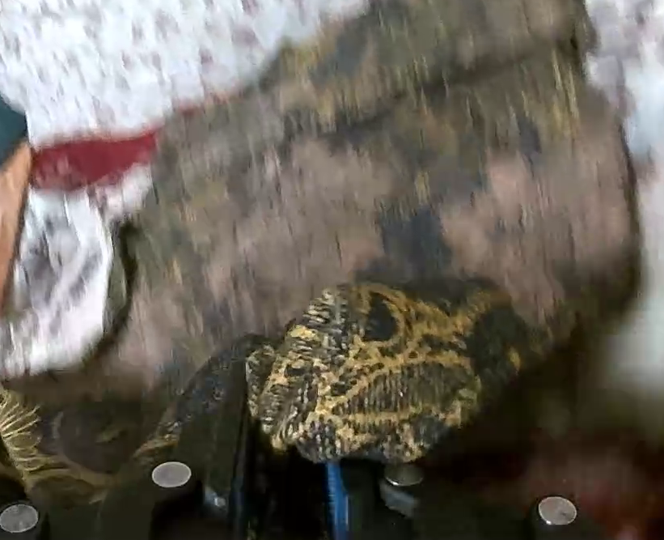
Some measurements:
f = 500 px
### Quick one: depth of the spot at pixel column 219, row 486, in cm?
7.4 cm

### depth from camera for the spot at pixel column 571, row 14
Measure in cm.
25.2 cm

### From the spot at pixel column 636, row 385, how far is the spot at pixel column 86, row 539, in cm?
17.3 cm

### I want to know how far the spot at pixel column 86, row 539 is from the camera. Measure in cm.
6.2 cm

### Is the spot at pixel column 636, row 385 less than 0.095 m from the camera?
Nope

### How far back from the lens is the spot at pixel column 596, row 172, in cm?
19.4 cm

